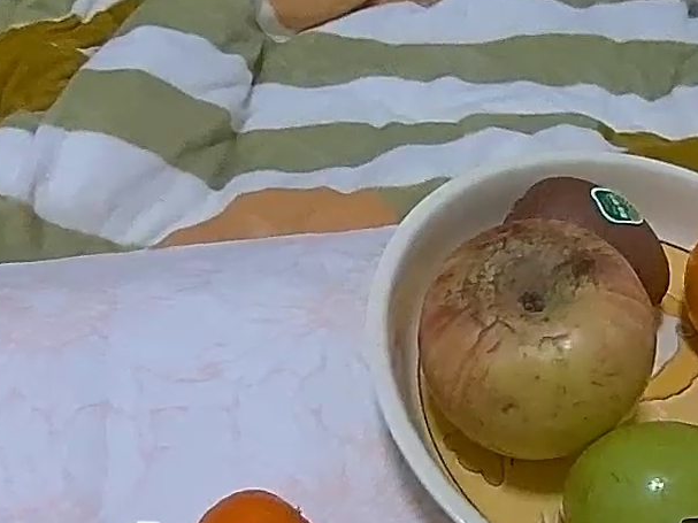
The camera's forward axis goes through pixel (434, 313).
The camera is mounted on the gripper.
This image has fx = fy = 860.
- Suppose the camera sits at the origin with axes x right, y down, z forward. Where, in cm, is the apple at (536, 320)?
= (3.1, -0.6, 23.6)
